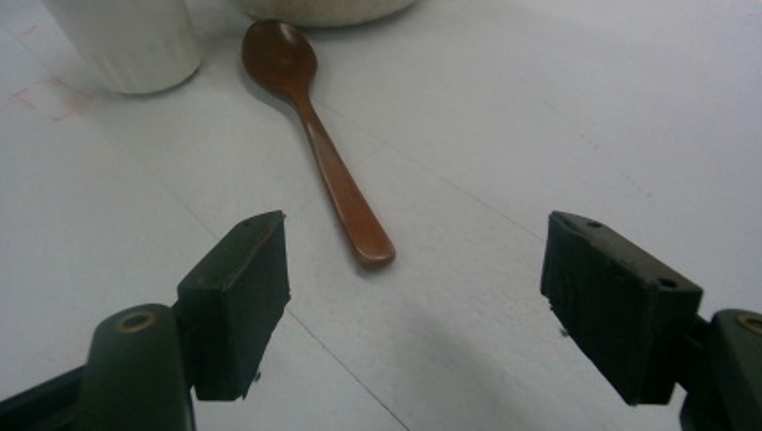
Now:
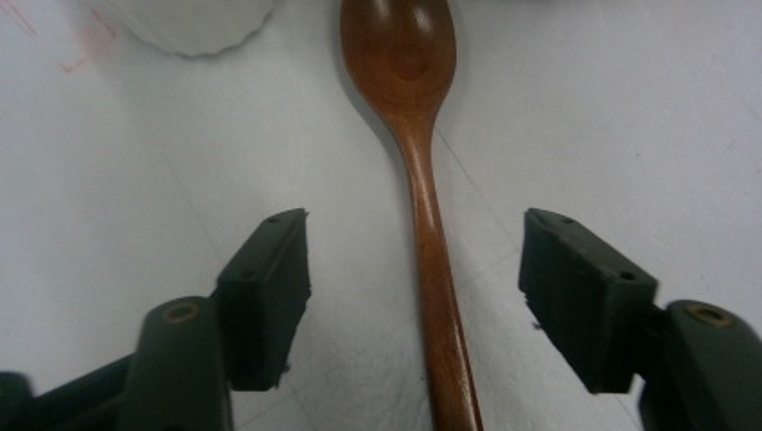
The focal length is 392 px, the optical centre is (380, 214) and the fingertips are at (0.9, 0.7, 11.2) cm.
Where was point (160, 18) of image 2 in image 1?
[126, 59]
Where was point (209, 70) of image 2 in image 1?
[160, 103]
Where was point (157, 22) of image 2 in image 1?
[124, 62]
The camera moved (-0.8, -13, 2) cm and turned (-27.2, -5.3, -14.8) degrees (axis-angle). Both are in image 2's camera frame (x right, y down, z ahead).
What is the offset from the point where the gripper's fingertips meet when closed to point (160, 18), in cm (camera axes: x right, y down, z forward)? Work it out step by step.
Match in image 1: (126, 59)
Lens distortion: small
With the camera's turn undone = (126, 59) rotated by (27.2, 5.3, 14.8) degrees = (169, -303)
Disparity in y = -303 − 18 = -321 px
Pixels from centre = -303 − 214 = -517 px
Depth = (focal length × move down − pixels from centre × move ahead) ÷ disparity = (392 × (-13) − (-517) × 2) ÷ (-321) = (-5096 − (-1034)) ÷ (-321) = -4062 ÷ (-321) = 12.7 cm
Right of the camera = (x − centre x) × depth ÷ focal length = (160 − 380) × 12.7 ÷ 392 = -7.1 cm
Down from the camera = (y − centre y) × depth ÷ focal length = (18 − 214) × 12.7 ÷ 392 = -6.3 cm
Offset = (right, down, depth) − fingertips = (-7.1, -6.3, 12.7) − (0.9, 0.7, 11.2) = (-8.0, -7.0, 1.5) cm
Is that point where the fingertips would close? no
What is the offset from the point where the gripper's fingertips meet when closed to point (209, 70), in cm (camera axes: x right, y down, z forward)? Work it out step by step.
Match in image 1: (160, 103)
Lens distortion: small
With the camera's turn undone = (160, 103) rotated by (27.2, 5.3, 14.8) degrees = (212, -209)
Disparity in y = -209 − 70 = -279 px
Pixels from centre = -209 − 214 = -423 px
Depth = (focal length × move down − pixels from centre × move ahead) ÷ disparity = (392 × (-13) − (-423) × 2) ÷ (-279) = (-5096 − (-846)) ÷ (-279) = -4250 ÷ (-279) = 15.2 cm
Right of the camera = (x − centre x) × depth ÷ focal length = (209 − 380) × 15.2 ÷ 392 = -6.6 cm
Down from the camera = (y − centre y) × depth ÷ focal length = (70 − 214) × 15.2 ÷ 392 = -5.6 cm
Offset = (right, down, depth) − fingertips = (-6.6, -5.6, 15.2) − (0.9, 0.7, 11.2) = (-7.5, -6.3, 4.0) cm
Is that point where the fingertips would close? no
